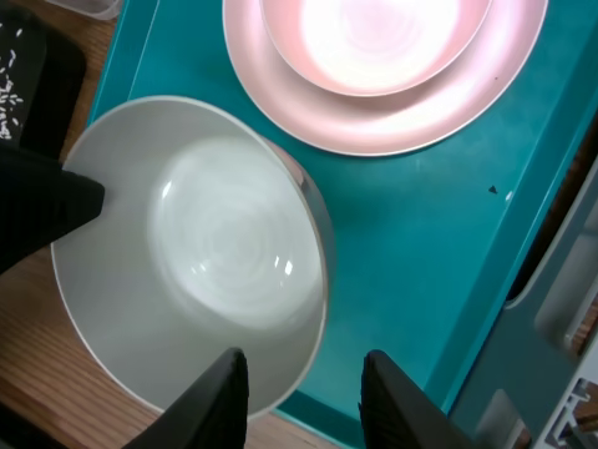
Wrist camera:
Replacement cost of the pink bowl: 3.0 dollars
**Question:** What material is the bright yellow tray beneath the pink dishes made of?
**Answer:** The tray is teal, not yellow.

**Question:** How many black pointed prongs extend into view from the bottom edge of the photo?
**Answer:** There are two black prongs at the bottom edge.

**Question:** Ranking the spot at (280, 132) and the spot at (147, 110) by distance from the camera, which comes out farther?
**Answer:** Depth comparison of the spot at (280, 132) and the spot at (147, 110): the farther is the spot at (280, 132).

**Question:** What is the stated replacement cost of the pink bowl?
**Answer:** The stated replacement cost of the pink bowl is 3.0 dollars.

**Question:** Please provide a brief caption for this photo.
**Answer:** A white bowl sits beside a gripper, with pink dishes resting on a tray nearby.

